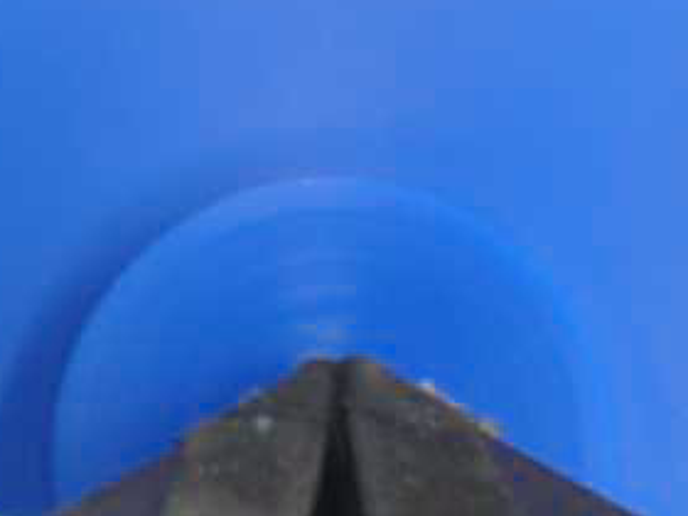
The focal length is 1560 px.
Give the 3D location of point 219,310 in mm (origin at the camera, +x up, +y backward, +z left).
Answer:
(-5, -161, 13)

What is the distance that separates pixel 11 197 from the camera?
0.17 metres

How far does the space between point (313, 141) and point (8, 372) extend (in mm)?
41

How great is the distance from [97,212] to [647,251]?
5.9 cm

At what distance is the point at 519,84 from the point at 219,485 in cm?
7.9

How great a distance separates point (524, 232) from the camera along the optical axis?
0.17 meters

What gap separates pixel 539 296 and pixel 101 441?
0.156ft

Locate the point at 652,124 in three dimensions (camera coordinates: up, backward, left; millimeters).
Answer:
(14, -170, -33)

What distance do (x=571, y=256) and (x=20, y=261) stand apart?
59 millimetres

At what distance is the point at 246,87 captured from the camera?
169 mm

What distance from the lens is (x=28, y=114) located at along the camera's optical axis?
0.17 m

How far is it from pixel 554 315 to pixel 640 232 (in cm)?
1.4

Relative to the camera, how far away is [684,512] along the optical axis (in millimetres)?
164

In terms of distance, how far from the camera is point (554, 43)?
0.17 metres

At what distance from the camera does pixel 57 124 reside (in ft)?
0.55

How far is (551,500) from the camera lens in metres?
0.10

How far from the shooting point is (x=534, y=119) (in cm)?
17.0

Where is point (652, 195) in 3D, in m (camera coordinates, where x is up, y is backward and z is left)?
(0.007, -0.169, -0.033)
